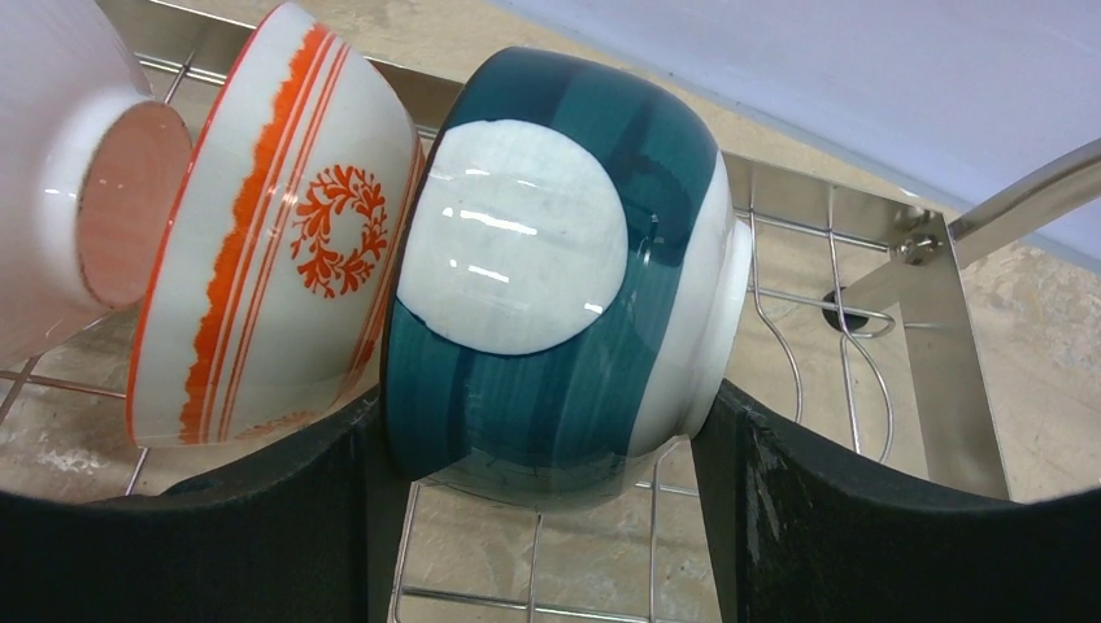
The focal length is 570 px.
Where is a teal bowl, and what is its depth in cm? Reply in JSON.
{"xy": [571, 279], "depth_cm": 9.4}
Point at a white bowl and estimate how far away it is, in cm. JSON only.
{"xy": [94, 139], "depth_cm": 11.7}
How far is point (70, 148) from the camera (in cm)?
11.4
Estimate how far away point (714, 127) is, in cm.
32.4
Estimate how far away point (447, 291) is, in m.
0.09
